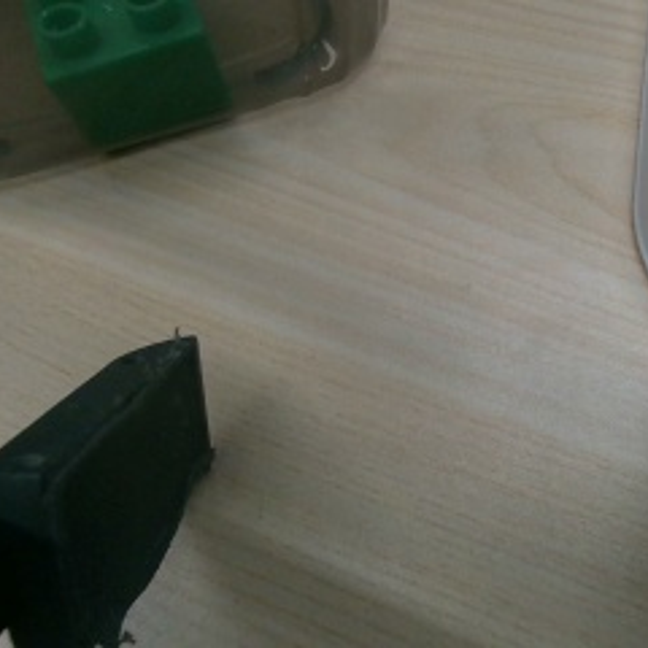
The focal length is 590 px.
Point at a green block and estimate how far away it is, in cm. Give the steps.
Pixel: (130, 74)
Edges: (47, 80), (207, 40)
Apparent size = sqrt((207 - 47)^2 + (80 - 40)^2) = 165 px
True size ≈ 3.1 cm
Distance = focal length * true size / apparent size = 590 * 3.1 / 165 = 11.1 cm
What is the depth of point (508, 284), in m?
0.114
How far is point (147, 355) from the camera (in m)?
0.076
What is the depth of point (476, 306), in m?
0.112
